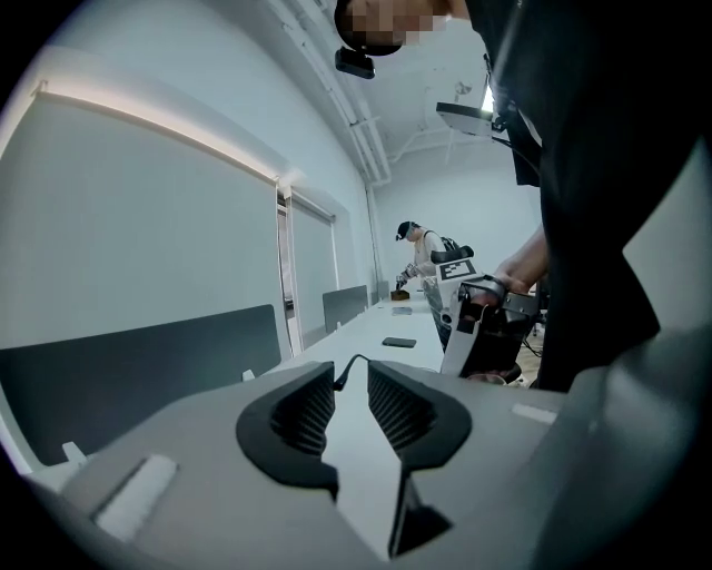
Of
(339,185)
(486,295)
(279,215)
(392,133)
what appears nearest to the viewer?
(486,295)

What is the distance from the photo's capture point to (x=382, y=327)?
1.07 metres

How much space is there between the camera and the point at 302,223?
3.981ft

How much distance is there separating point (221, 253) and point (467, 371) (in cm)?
82.8

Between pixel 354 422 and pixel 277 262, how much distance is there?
0.84m

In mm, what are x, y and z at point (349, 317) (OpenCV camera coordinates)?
(-23, 259, 1268)

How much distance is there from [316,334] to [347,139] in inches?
88.07

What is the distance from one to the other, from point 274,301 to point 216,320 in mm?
469

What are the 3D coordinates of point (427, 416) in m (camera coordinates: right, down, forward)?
(0.031, 0.056, 0.056)

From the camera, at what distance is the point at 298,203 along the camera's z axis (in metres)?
1.18

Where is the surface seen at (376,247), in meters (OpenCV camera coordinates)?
(0.396, -0.611, 2.755)

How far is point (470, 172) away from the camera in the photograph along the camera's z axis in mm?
2123

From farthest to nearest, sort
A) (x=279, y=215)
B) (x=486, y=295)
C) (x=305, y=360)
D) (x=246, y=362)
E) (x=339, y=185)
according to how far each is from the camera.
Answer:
(x=339, y=185) > (x=279, y=215) > (x=305, y=360) > (x=246, y=362) > (x=486, y=295)

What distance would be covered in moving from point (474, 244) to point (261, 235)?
279.7cm

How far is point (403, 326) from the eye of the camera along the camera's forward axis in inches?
41.46

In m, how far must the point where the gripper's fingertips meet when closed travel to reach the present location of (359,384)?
0.45

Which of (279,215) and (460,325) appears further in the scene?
(279,215)

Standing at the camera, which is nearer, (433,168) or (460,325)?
(460,325)

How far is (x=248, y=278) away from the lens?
70.9 cm

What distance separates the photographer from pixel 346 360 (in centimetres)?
64.9

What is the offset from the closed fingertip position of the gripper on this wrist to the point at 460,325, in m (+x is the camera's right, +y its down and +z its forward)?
(0.105, -0.009, 0.047)

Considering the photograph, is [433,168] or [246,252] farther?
[433,168]

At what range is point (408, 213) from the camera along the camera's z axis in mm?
2597

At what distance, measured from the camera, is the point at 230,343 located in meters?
0.42

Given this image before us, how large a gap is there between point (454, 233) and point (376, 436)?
9.265 ft

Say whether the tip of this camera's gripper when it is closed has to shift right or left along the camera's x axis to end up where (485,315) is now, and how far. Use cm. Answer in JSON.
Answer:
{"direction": "right", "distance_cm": 13.6}

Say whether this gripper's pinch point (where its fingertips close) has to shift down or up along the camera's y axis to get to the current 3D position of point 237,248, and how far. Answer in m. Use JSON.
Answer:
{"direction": "up", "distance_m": 0.212}
